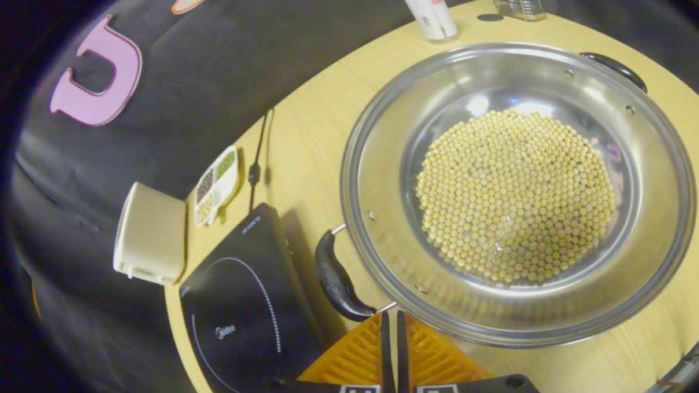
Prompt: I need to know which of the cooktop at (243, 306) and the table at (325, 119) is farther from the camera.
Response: table

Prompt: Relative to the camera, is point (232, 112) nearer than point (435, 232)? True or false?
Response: False.

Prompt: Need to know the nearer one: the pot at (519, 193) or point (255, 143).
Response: pot at (519, 193)

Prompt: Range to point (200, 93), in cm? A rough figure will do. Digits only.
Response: 41

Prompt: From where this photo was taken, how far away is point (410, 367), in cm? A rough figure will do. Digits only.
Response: 8

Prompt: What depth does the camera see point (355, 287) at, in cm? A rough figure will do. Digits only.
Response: 23

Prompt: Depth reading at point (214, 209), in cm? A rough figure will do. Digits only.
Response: 41

